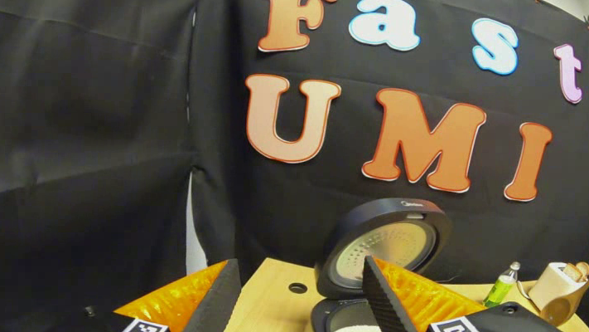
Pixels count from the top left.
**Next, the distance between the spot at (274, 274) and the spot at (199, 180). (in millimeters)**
About 520 millimeters.

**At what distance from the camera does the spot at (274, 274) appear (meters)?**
About 0.816 meters.

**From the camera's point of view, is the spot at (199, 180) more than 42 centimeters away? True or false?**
True.

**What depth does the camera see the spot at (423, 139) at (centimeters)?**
About 74.5 centimeters.

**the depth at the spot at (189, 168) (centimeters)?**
About 100.6 centimeters.

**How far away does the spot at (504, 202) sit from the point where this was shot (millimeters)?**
About 700 millimeters.

